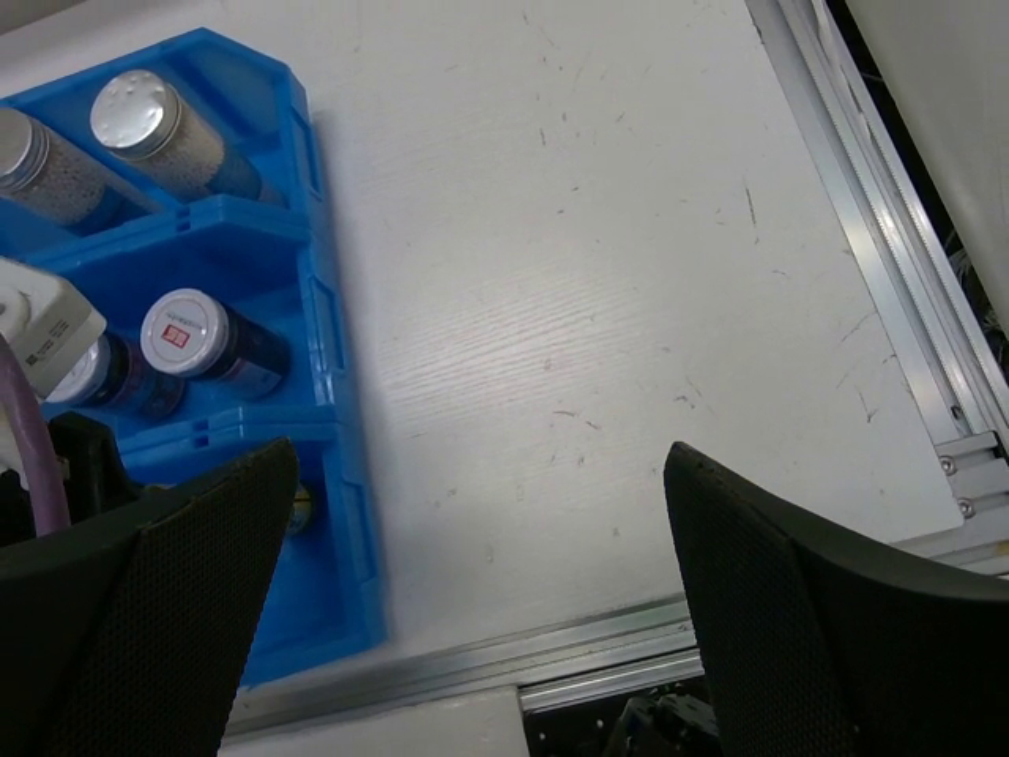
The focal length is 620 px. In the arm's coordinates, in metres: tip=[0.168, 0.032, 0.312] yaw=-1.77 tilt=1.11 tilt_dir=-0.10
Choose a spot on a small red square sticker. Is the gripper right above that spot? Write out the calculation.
Small red square sticker: at (174, 335)
Spot straight below the gripper: (580, 498)
Gap right in the image ~ -0.266 m
Gap up in the image ~ 0.105 m
Image right, in the arm's axes = (cos(yaw), sin(yaw)) = (cos(-1.77), sin(-1.77)) = (-0.198, -0.980)
Image up, in the arm's axes = (-sin(yaw), cos(yaw)) = (0.980, -0.198)
Move = gap right * image right + gap up * image up = -0.266 * (-0.198, -0.980) + 0.105 * (0.980, -0.198) = (0.156, 0.240) m
Target = tip + move = (0.168, 0.032) + (0.156, 0.240) = (0.324, 0.272) m
Distance to move = sqrt(0.156**2 + 0.240**2) = 0.286 m
Lined up (within 0.02 m)? 0.286 >= 0.02, so no
